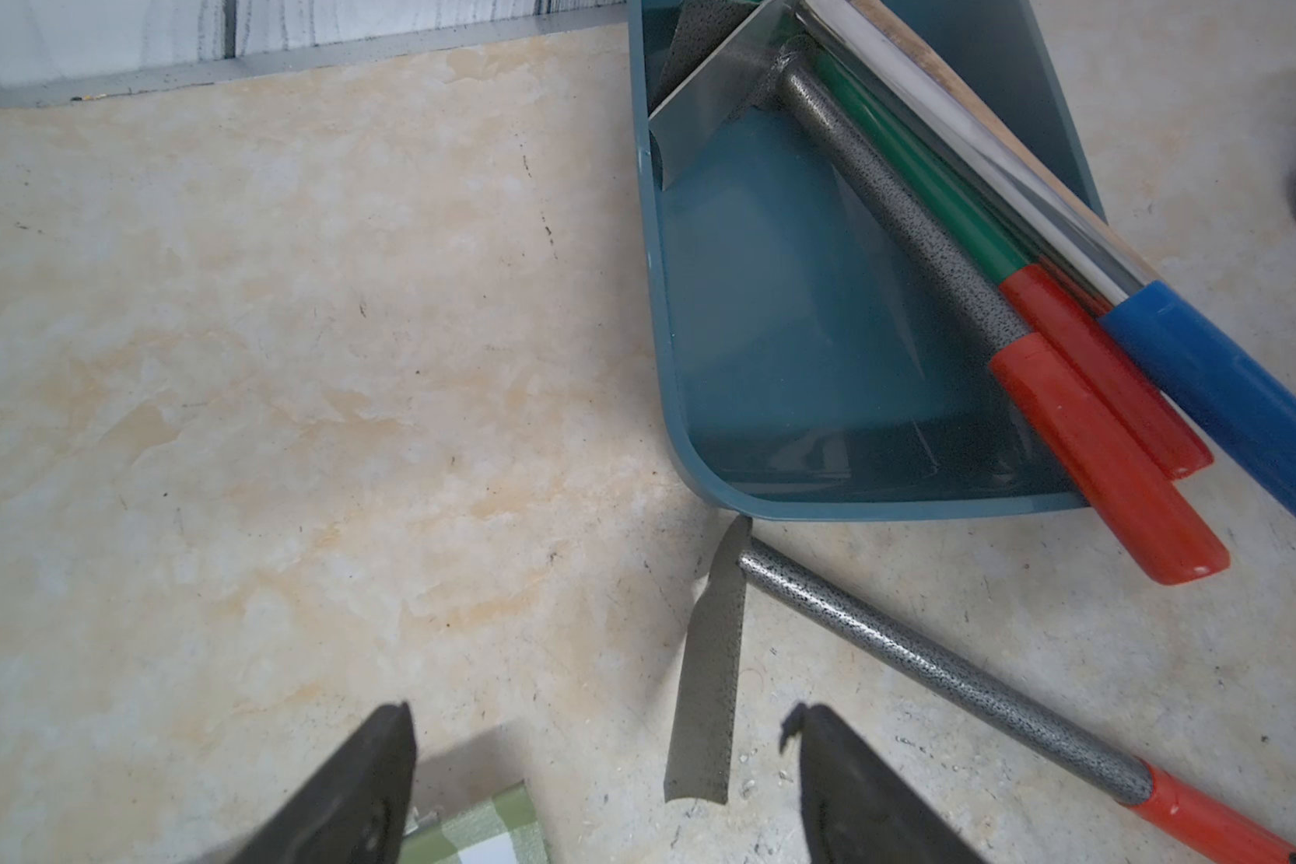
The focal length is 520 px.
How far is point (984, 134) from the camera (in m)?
0.248
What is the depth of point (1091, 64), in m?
0.408
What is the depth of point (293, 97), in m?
0.350
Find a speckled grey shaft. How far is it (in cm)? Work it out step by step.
Pixel: (930, 664)
Opposite edges: (742, 552), (1150, 793)
Size in the image = √((1150 - 742)² + (793 - 552)²) = 474 px
Real size ≈ 21.8 cm
Depth = focal length × real size / size in the image = 520 × 21.8 / 474 = 23.9 cm
